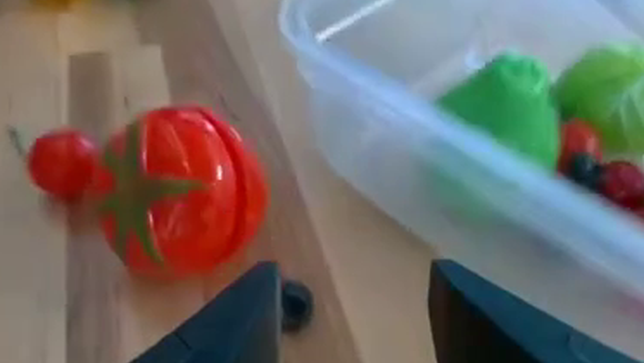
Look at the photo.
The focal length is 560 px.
Measured from the gripper's fingertips, the farther of the small dark round berry at (296, 298) and the red berry at (622, 184) is the red berry.
From the camera's view, relative to the small dark round berry at (296, 298), the red tomato at (182, 187) is on the left.
Vertical direction in the photo, the red tomato at (182, 187) to the small dark round berry at (296, 298): down.
